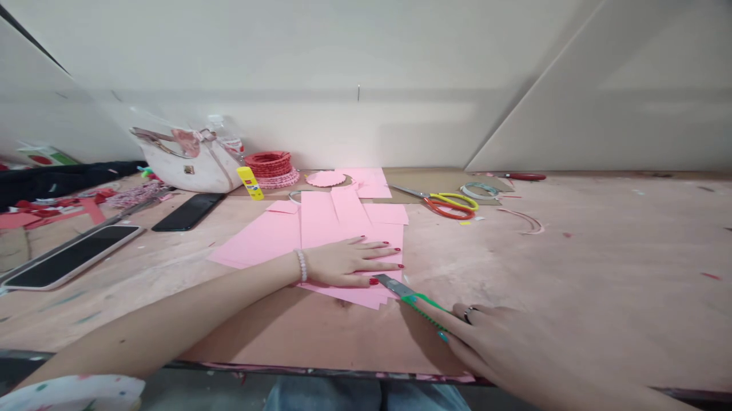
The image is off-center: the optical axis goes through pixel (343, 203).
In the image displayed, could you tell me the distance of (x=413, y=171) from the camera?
60.3 centimetres

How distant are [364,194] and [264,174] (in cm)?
28.8

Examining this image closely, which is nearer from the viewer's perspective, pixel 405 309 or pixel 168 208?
pixel 405 309

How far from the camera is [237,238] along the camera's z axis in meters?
0.36

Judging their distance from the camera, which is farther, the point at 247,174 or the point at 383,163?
the point at 383,163

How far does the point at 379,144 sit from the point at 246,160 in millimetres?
405

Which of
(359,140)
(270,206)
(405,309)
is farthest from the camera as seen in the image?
(359,140)

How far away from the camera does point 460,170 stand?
0.61m

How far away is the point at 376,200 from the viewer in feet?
1.52

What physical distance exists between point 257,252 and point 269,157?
0.40 meters

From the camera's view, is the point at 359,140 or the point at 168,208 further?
the point at 359,140

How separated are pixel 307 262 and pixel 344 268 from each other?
5.5 cm

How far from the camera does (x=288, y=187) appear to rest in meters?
0.54

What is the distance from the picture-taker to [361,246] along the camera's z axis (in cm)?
31.0

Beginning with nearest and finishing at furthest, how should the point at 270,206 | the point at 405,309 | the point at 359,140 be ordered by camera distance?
the point at 405,309
the point at 270,206
the point at 359,140

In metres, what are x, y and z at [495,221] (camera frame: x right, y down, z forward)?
(0.339, 0.053, 0.400)

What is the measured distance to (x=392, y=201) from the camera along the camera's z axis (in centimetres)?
46.1

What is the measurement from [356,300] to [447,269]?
0.16m

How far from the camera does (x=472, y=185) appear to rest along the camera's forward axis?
51.7 cm

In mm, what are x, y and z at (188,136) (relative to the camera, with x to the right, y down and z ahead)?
(-389, -225, 450)

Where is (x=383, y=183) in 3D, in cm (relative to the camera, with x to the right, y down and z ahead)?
(11.7, -8.2, 53.1)

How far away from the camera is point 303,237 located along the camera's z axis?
0.35m

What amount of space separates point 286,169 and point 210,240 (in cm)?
30.8
